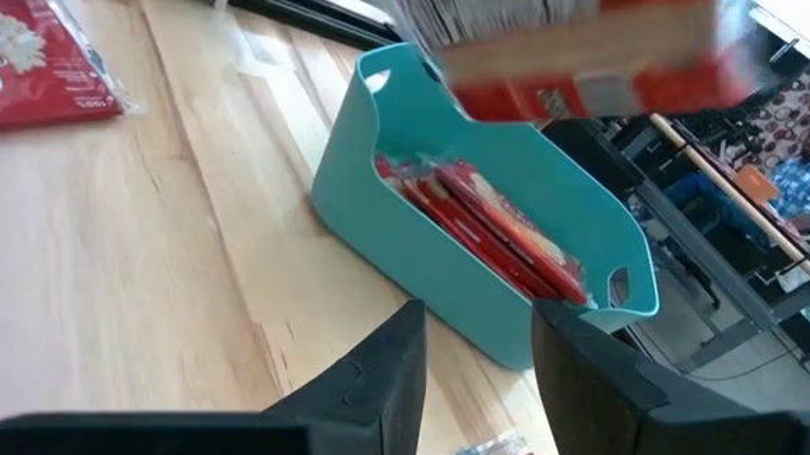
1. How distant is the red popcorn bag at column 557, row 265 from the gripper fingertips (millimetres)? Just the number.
274
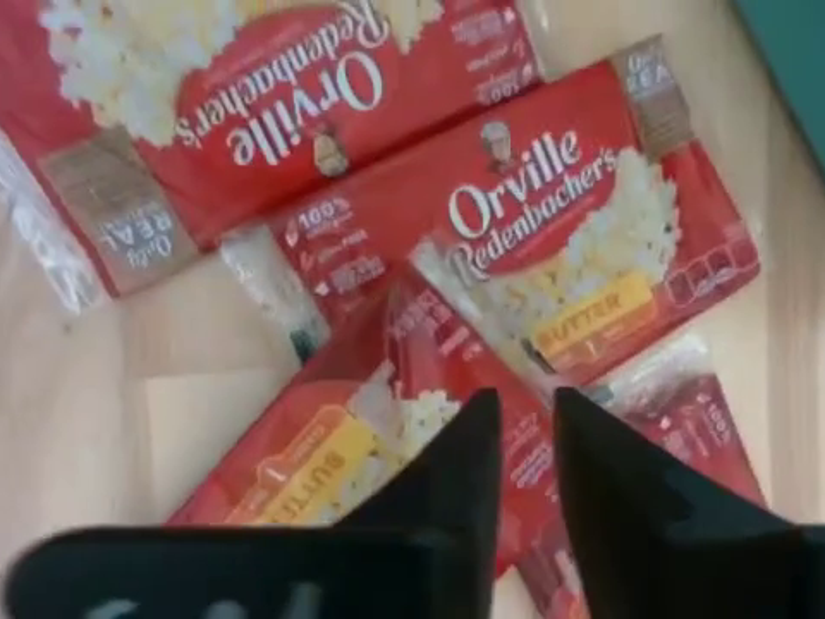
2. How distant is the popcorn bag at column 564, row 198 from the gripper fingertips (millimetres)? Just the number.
106
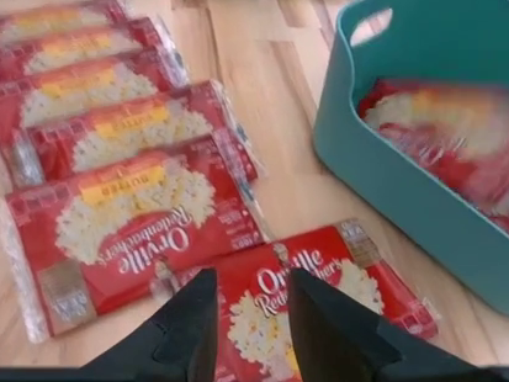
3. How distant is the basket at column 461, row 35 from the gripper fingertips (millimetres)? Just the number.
374
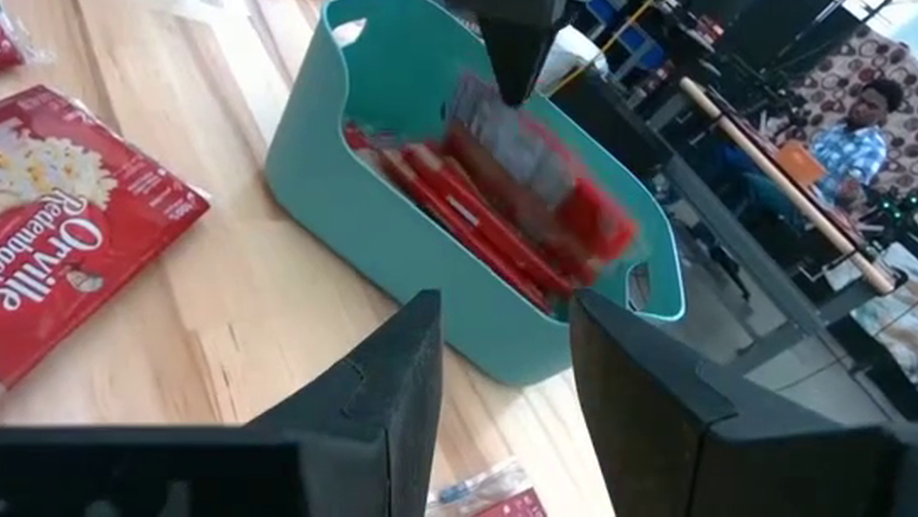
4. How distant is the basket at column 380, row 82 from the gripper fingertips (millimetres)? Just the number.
359
